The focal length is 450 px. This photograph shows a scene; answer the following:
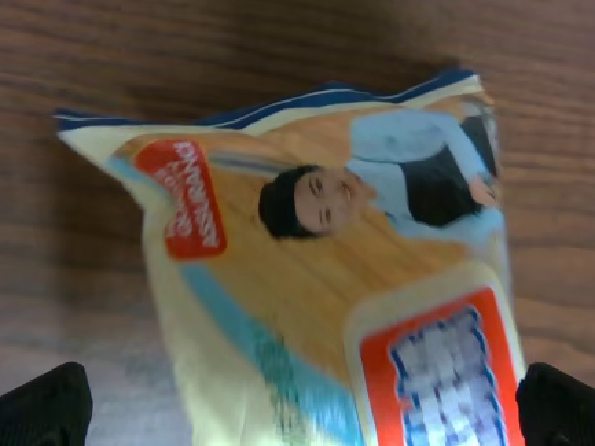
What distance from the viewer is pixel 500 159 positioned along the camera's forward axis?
0.579ft

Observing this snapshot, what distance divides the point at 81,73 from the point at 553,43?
0.180 m

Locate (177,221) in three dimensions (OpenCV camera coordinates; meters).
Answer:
(-0.029, 0.000, 0.110)

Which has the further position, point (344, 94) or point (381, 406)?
point (344, 94)

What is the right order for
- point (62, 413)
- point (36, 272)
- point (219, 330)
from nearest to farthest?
point (62, 413), point (219, 330), point (36, 272)

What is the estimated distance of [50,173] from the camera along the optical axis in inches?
5.24

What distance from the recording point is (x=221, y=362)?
0.108 metres

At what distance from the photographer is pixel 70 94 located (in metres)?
0.135

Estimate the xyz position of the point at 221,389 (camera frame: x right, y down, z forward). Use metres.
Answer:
(-0.019, 0.041, 0.109)

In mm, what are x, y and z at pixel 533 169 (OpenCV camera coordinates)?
(96, -22, 181)

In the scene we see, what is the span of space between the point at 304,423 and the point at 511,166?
0.132 meters

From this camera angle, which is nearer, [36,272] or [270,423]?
[270,423]

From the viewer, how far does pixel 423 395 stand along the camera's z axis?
0.348 ft

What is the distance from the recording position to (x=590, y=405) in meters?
0.071

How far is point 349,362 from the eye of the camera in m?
0.104

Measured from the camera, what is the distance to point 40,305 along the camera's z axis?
13.2cm

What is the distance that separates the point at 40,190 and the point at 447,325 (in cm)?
12.1

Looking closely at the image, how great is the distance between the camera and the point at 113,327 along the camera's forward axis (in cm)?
13.7

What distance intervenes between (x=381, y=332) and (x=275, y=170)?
4.8cm

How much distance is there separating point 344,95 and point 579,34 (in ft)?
0.370

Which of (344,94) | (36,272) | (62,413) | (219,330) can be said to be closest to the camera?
(62,413)

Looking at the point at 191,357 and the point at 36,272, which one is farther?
the point at 36,272

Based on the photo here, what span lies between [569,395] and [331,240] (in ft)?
0.191
